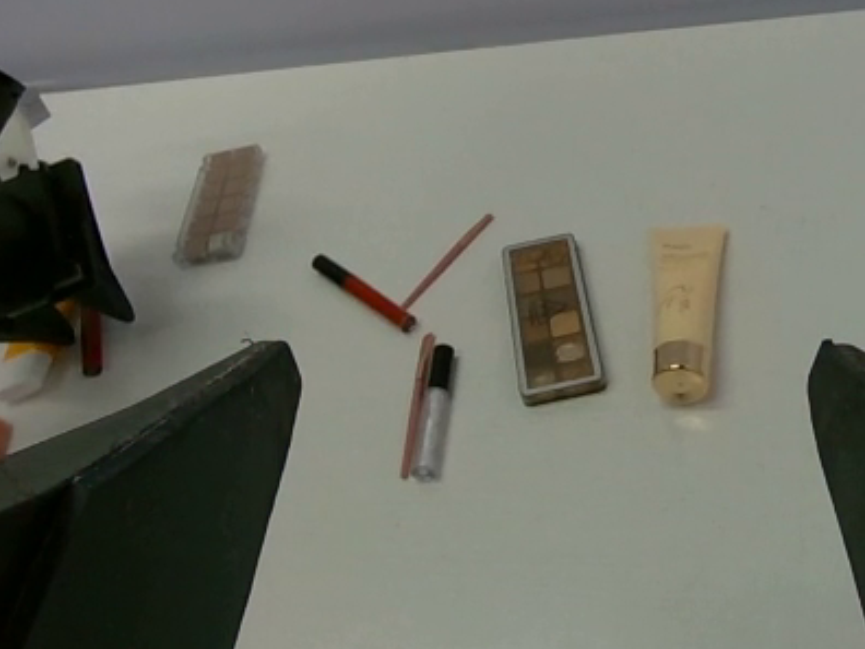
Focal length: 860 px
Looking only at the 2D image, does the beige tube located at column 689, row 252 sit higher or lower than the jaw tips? The beige tube located at column 689, row 252 is higher in the 2D image.
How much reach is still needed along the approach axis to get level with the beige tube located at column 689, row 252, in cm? 28.3 cm along the approach axis.
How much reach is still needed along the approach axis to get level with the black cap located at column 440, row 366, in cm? 21.1 cm along the approach axis.
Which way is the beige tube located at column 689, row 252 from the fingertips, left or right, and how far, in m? I'd say 0.091 m to the right.
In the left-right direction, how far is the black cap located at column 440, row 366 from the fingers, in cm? 6.8 cm to the left or so.
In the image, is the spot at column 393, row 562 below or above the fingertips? The spot at column 393, row 562 appears below the fingertips in the image.
